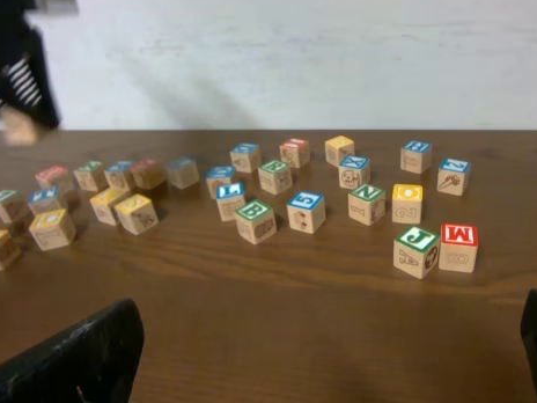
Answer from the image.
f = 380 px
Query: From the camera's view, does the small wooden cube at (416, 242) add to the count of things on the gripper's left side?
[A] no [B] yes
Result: [A]
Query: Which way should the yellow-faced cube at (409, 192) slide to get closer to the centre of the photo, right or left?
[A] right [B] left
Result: [B]
